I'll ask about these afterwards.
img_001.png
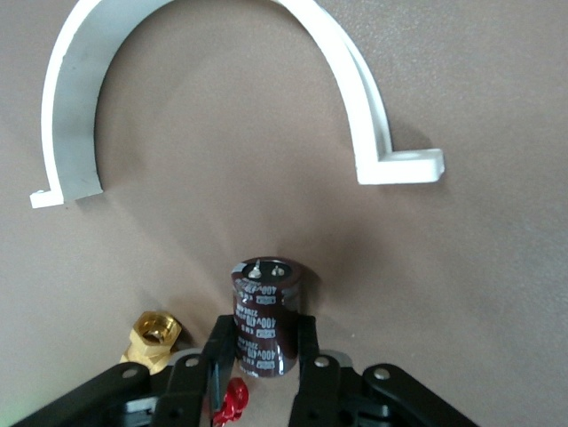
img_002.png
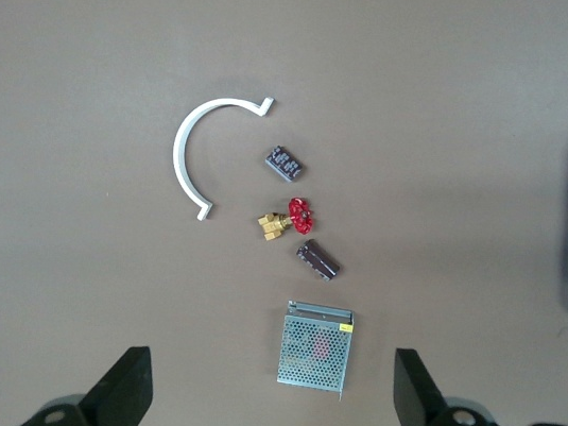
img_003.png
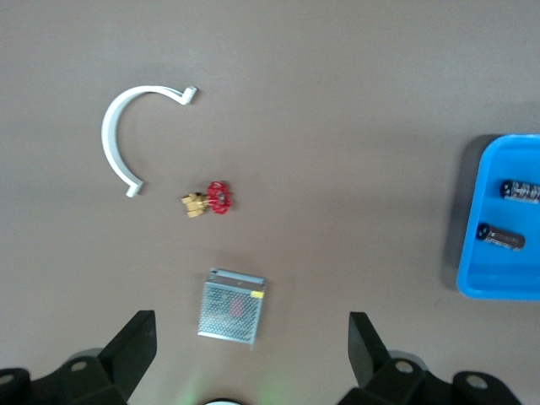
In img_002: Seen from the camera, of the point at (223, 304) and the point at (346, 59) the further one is the point at (223, 304).
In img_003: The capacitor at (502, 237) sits 0.50 meters from the camera.
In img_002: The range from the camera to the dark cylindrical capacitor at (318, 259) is 0.59 meters.
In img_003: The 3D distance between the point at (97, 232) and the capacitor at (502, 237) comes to 0.66 meters.
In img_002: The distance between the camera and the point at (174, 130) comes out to 0.60 meters.
